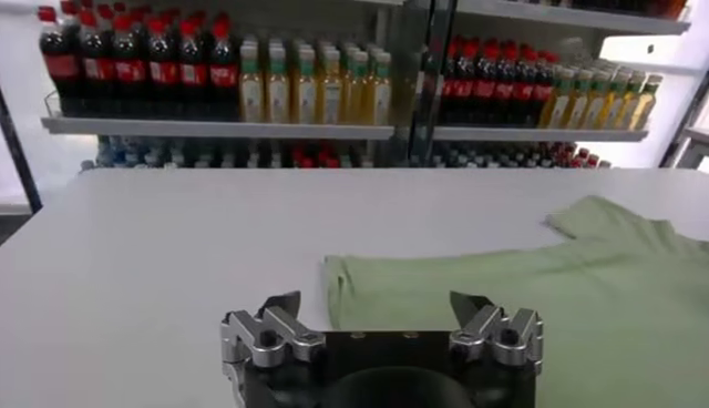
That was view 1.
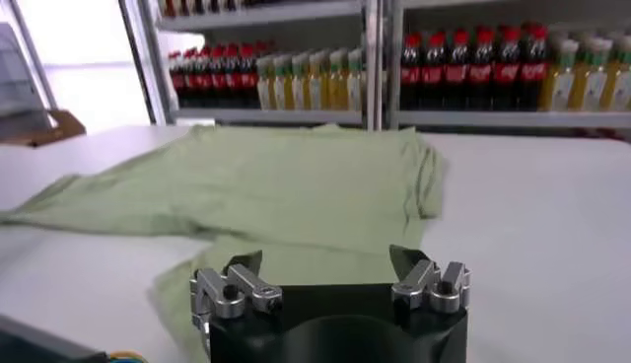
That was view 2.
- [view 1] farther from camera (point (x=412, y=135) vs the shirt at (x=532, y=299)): point (x=412, y=135)
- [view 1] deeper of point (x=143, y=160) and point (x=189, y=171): point (x=143, y=160)
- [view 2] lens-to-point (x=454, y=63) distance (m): 0.706
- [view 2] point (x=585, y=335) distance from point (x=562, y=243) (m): 0.103
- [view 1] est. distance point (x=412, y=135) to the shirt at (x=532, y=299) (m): 0.735
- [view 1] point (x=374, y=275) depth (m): 0.378
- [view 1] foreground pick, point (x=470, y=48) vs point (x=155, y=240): point (x=155, y=240)
